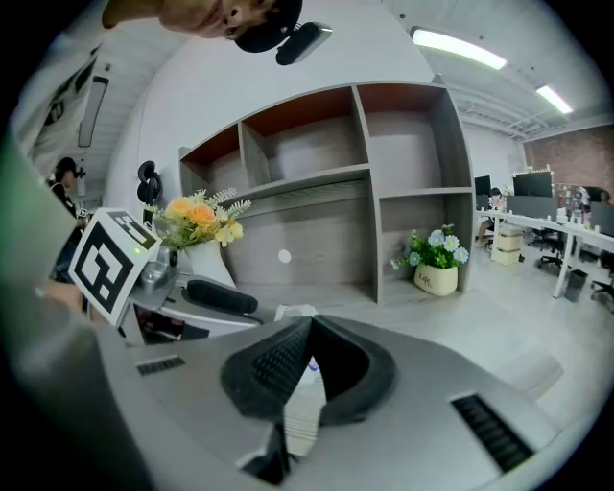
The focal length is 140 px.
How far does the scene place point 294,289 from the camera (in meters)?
0.48

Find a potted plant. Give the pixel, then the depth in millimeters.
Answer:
[436,265], 299 millimeters

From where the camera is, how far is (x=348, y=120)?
0.35m

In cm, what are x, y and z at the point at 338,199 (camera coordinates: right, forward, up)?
(8.0, 41.1, 12.3)

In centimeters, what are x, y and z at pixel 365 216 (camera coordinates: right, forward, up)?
(15.9, 41.0, 7.7)

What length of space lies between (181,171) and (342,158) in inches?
22.47

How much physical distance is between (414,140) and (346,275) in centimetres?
47.3

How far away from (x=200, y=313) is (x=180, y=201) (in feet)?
0.65

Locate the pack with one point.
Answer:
[309, 369]

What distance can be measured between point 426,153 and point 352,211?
29.2 centimetres

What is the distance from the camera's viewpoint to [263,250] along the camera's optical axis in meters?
0.53

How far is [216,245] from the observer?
0.824 ft

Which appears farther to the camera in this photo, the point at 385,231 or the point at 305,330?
the point at 385,231

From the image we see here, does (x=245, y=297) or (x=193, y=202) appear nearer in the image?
(x=245, y=297)

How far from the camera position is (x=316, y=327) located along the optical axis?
97 mm

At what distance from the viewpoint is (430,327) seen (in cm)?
21.7

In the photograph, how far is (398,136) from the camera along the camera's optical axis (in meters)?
0.33

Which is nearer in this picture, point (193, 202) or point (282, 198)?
point (193, 202)

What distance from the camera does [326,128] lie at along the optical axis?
1.230 feet
